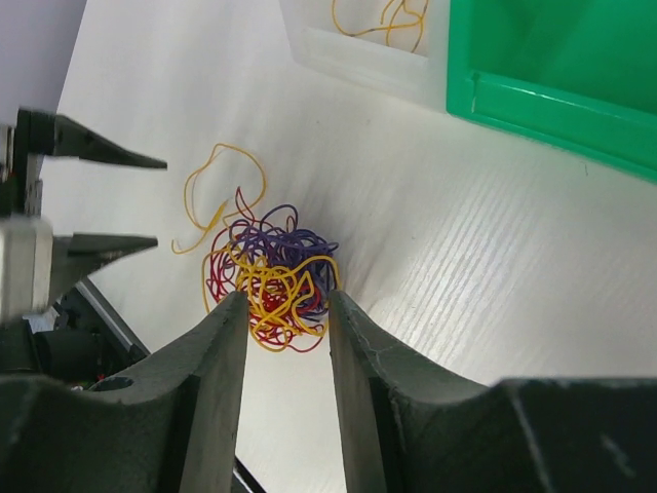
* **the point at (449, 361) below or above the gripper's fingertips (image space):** Below.
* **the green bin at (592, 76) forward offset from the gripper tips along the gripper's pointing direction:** 0.124 metres.
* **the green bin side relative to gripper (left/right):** Right.
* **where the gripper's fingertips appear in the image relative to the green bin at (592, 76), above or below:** Below.
